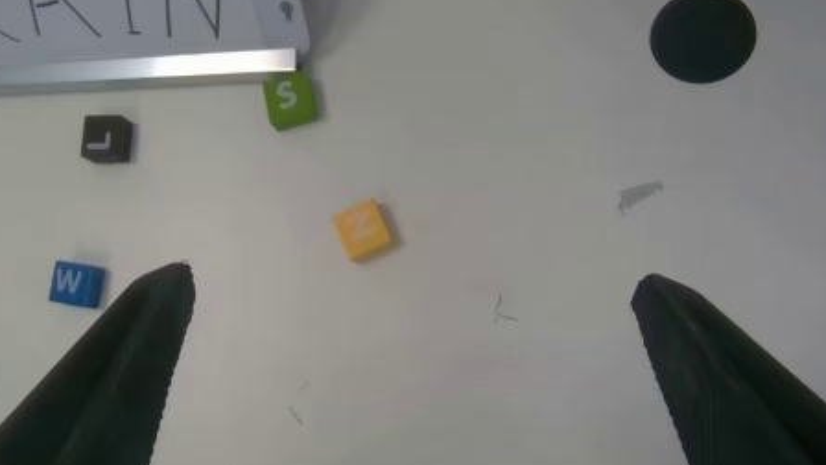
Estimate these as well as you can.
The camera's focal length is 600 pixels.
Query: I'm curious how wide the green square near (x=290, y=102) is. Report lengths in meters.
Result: around 0.030 m
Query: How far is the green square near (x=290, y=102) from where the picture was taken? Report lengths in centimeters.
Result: around 38.7 cm
